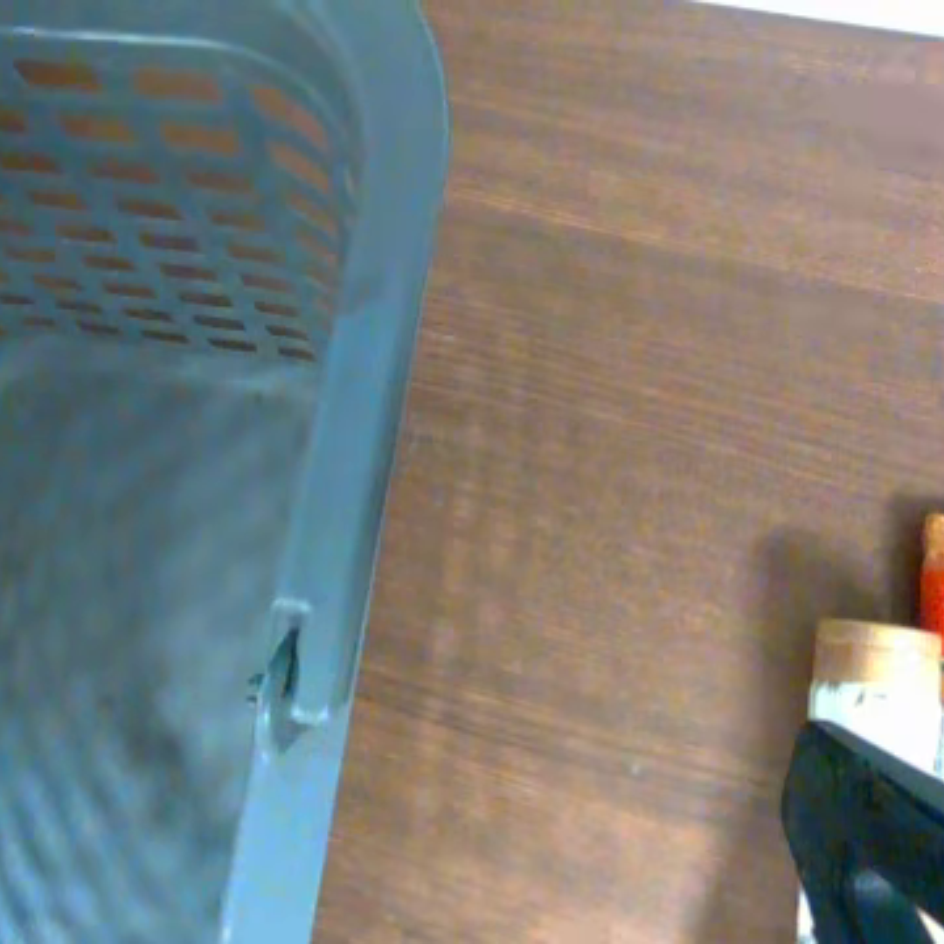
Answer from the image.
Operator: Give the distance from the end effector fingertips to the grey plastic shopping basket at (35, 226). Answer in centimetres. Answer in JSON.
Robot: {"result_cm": 29.2}
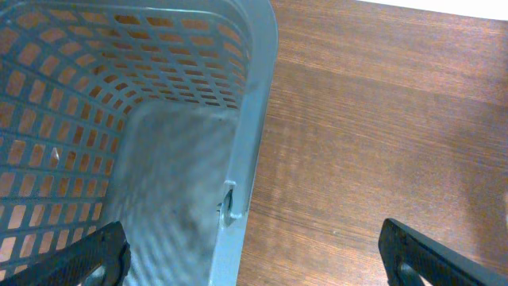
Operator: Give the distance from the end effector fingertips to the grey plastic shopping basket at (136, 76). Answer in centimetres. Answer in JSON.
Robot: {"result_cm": 33.2}
